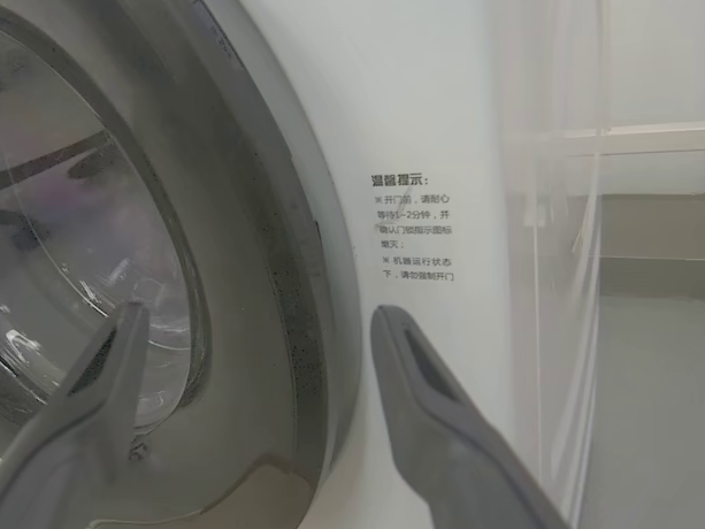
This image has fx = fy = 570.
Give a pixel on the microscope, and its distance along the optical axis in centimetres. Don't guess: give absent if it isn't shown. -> absent
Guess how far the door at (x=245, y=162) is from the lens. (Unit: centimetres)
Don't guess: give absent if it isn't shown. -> 22.1 centimeters.
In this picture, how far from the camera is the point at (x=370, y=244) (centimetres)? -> 24.9 centimeters.
